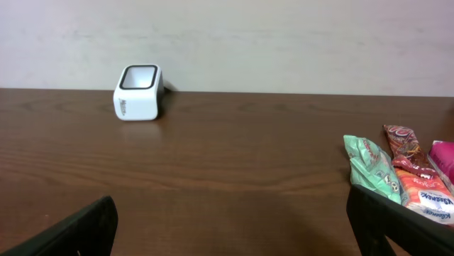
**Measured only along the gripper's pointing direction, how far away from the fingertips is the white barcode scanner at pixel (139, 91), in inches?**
14.5 inches

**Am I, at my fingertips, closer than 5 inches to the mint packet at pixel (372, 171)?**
no

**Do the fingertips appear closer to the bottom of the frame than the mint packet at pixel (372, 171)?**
yes

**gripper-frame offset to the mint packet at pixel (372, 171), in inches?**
right: 7.4 inches, down: 4.0 inches and forward: 6.8 inches

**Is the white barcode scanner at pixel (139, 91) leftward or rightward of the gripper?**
left

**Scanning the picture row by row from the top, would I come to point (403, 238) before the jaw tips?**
no

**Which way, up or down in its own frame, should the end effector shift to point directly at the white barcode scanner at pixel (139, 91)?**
down

